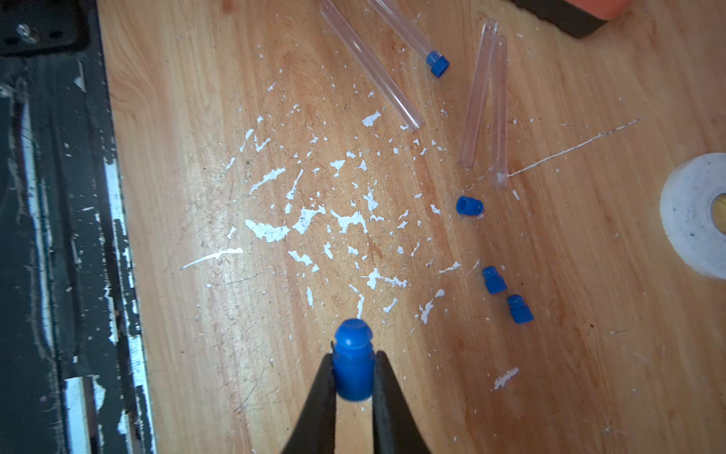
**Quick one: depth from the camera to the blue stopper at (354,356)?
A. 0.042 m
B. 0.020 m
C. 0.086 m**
C

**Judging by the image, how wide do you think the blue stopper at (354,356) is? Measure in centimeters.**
1.4 cm

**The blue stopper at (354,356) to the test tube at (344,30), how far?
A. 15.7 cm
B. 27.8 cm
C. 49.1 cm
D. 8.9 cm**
B

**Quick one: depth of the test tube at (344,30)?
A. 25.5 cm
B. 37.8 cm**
A

